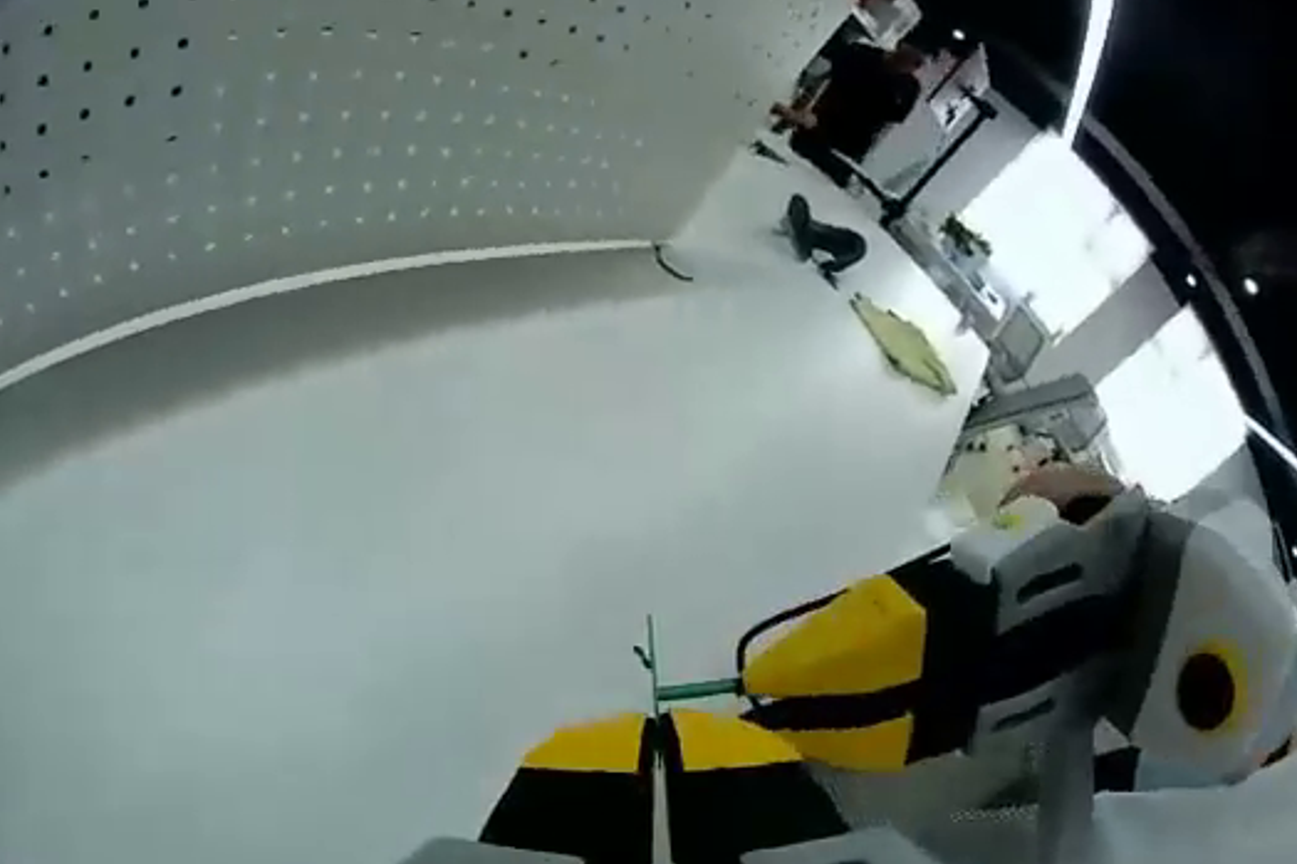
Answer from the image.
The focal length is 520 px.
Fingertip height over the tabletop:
0.13 m
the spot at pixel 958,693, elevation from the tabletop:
0.18 m
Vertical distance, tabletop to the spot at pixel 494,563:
0.00 m
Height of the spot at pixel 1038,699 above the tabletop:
0.19 m
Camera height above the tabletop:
0.25 m
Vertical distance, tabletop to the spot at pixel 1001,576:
0.20 m
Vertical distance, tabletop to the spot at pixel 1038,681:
0.19 m
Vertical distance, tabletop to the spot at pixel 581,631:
0.00 m
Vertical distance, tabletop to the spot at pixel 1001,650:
0.19 m
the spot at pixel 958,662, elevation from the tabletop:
0.18 m
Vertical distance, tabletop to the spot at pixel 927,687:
0.17 m
